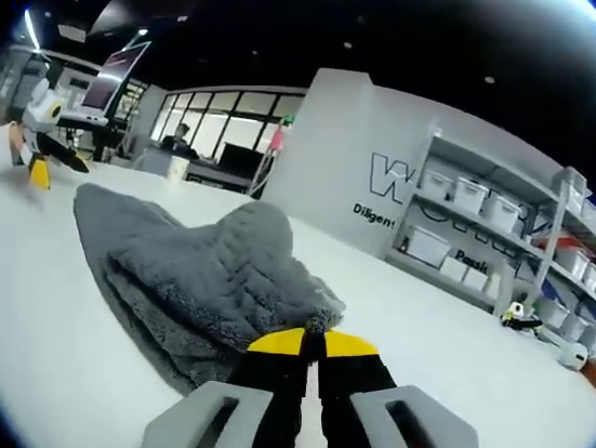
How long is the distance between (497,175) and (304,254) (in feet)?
7.517

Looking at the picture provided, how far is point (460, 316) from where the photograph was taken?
17.94 inches

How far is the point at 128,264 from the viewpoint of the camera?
149 millimetres

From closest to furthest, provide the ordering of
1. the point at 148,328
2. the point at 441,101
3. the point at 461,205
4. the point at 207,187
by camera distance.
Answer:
the point at 148,328
the point at 207,187
the point at 461,205
the point at 441,101

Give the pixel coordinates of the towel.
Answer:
(196, 280)

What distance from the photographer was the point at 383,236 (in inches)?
94.66

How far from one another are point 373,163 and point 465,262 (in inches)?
60.50

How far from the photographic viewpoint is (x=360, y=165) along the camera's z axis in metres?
2.546

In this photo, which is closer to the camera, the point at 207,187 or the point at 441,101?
the point at 207,187

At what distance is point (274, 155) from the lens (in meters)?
2.720

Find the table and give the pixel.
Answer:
(12, 280)

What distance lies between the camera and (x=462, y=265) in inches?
64.12

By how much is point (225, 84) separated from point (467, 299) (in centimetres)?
589.7

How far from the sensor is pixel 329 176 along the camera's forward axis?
268.2 cm

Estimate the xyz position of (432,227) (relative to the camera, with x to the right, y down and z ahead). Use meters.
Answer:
(1.435, 0.038, 2.157)

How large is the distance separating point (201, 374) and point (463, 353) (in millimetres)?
378

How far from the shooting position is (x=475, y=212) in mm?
1452

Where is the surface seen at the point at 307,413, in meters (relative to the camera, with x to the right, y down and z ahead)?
(0.005, 0.125, 0.113)

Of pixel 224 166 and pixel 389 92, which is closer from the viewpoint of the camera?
pixel 389 92
